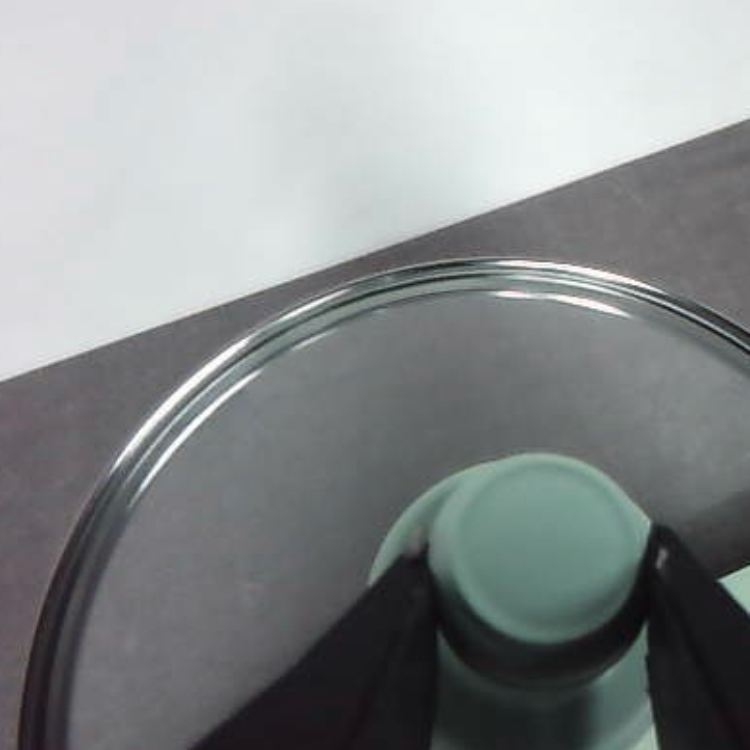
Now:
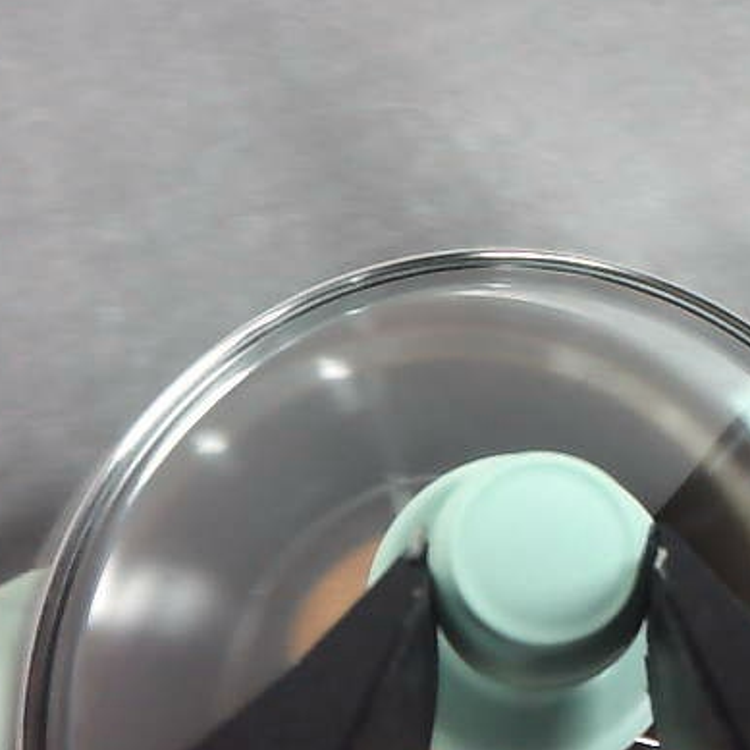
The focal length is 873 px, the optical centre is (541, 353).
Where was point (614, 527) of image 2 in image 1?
moved
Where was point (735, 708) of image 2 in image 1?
on the gripper
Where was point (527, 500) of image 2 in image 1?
moved
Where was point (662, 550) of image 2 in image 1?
on the gripper
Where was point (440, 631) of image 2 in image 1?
on the gripper
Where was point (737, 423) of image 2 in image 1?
out of view
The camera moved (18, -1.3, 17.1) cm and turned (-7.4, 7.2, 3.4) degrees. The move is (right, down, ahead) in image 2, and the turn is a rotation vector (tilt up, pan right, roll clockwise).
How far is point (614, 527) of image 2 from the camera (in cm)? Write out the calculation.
Match in image 1: it moved, so can't triangulate
Depth by eye ≈ 11.2 cm
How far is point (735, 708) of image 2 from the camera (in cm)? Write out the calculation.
Match in image 1: it moves with the camera, so can't triangulate
Depth by eye ≈ 7.8 cm
